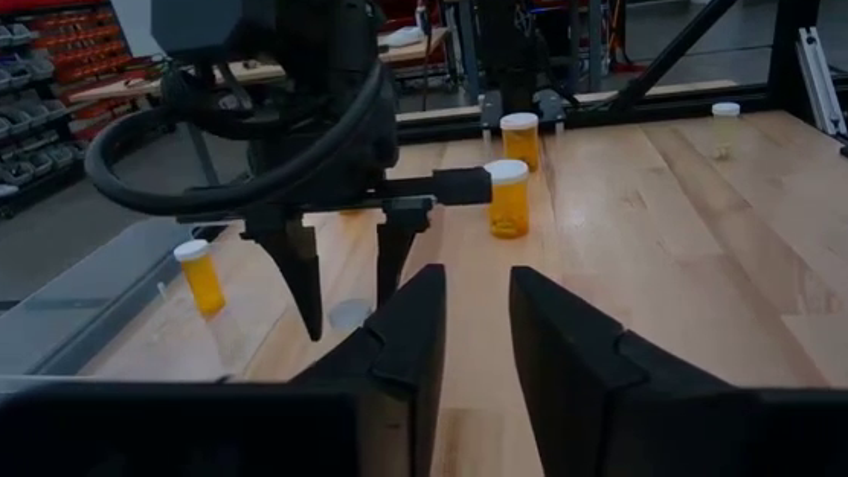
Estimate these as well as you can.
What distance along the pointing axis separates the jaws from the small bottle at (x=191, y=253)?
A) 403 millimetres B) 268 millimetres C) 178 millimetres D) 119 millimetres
B
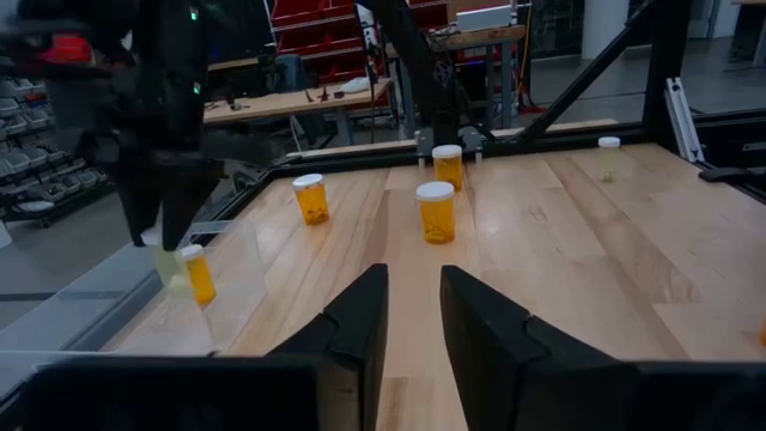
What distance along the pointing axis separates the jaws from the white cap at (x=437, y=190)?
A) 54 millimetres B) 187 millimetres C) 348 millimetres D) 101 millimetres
C
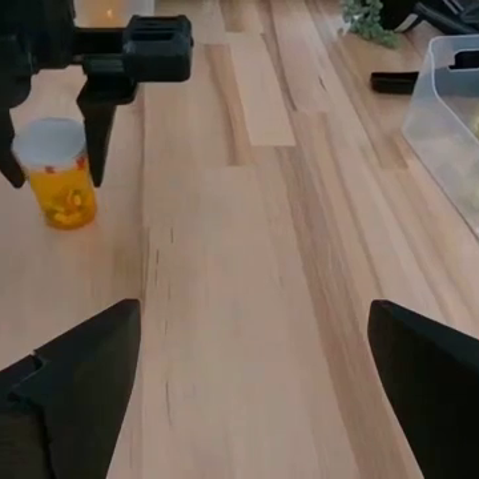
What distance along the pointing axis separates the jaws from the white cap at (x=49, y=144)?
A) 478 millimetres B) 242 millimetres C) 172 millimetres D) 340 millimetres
C
